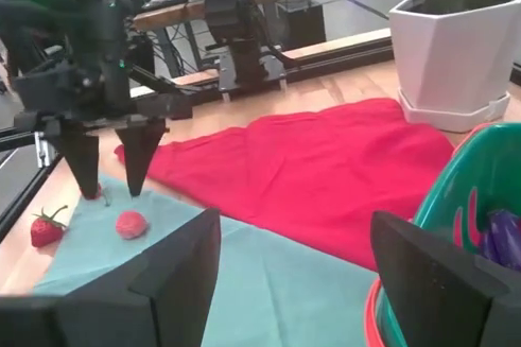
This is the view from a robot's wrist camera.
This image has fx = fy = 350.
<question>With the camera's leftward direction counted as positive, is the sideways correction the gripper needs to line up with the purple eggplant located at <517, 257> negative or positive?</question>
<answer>Negative</answer>
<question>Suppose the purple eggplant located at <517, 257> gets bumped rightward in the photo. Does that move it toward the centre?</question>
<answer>No</answer>
